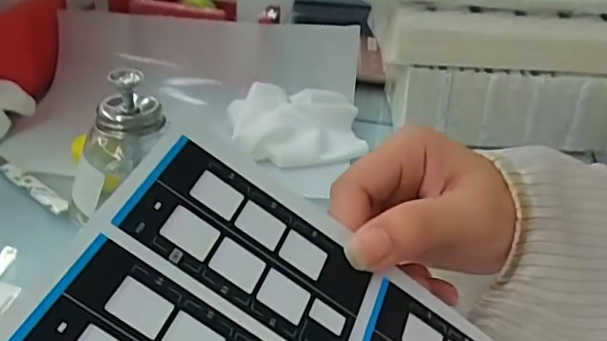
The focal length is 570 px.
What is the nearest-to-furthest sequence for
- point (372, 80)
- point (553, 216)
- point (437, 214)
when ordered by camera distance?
point (437, 214)
point (553, 216)
point (372, 80)

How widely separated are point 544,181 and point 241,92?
311 millimetres

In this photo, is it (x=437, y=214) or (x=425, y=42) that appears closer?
(x=437, y=214)

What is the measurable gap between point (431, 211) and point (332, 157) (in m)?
0.233

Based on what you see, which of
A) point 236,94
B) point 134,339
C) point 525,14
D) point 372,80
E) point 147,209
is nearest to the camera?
point 134,339

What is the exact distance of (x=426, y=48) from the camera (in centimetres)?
44.1

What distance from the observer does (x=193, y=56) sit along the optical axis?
20.32 inches

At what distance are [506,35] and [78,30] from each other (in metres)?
0.375

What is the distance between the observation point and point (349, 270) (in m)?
0.216

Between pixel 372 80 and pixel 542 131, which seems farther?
pixel 372 80

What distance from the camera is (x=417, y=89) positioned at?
1.492ft

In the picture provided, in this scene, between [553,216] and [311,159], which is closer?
[553,216]

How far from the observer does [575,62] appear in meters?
0.445

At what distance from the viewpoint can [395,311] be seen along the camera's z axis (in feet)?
0.719

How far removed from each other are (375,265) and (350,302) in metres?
0.018

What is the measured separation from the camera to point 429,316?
0.734 feet

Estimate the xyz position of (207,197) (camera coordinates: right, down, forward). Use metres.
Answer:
(-0.037, 0.010, 0.217)

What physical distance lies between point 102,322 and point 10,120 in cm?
35.2

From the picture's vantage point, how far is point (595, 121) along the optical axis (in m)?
0.462

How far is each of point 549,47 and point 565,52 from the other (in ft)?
0.047

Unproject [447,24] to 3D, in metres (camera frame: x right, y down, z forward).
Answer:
(0.110, -0.111, 0.432)

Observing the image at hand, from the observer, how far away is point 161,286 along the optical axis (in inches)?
7.07

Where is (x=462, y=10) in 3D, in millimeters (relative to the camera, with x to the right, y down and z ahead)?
(123, -123, 437)
